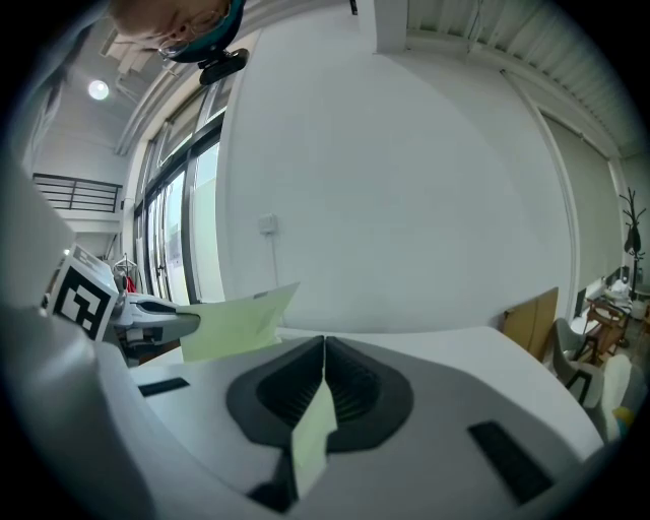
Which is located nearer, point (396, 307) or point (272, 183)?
point (396, 307)

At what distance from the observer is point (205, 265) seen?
133.7 cm

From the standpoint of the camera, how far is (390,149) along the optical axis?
0.562 m

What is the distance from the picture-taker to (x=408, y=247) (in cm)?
56.6

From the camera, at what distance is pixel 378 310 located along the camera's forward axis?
603 millimetres

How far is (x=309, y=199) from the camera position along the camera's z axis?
667 millimetres

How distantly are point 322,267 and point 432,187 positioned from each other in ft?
1.921

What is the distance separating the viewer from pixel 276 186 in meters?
0.708

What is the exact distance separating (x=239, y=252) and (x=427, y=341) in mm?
943

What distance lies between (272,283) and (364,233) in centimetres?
49.7

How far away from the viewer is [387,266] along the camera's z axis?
59.0cm

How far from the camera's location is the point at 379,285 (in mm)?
601

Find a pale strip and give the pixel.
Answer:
(311, 436)

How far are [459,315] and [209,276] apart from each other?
193.2 cm

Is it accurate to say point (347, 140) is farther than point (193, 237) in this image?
No

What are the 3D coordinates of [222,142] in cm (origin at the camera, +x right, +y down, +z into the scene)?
(-71.4, -81.1, 78.8)

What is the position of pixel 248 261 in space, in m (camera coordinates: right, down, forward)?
(-0.416, 0.012, 0.769)
